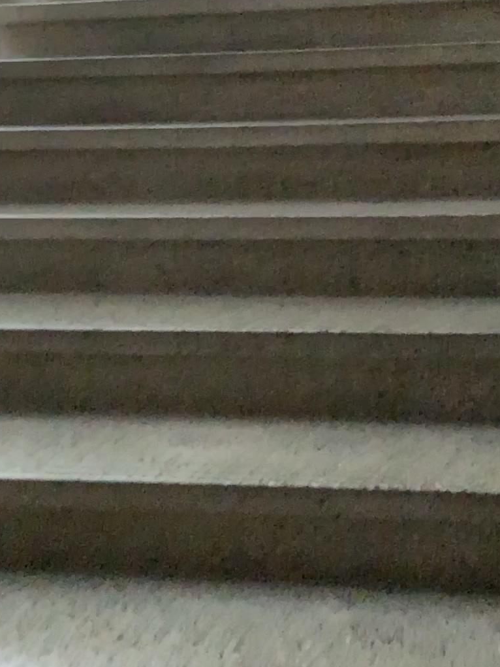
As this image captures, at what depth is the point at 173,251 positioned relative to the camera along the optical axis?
2.06 metres

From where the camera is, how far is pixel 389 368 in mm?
1753

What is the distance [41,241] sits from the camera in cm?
210

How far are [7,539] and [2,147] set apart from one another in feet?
3.80

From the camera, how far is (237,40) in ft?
9.20

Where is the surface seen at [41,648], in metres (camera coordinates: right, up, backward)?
(-0.27, -0.40, -1.33)

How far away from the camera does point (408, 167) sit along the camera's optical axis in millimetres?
2218

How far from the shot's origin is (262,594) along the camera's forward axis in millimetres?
1493

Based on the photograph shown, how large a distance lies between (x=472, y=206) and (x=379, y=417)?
0.48 m

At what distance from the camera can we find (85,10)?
120 inches

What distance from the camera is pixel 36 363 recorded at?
1875mm

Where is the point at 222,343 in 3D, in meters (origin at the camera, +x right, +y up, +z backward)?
(-0.05, -0.02, -1.82)

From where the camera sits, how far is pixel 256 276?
6.69 feet

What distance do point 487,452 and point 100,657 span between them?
643mm

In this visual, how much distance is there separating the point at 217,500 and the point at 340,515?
0.58 ft

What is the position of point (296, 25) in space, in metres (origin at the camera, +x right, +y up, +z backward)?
(0.12, 0.82, -2.81)
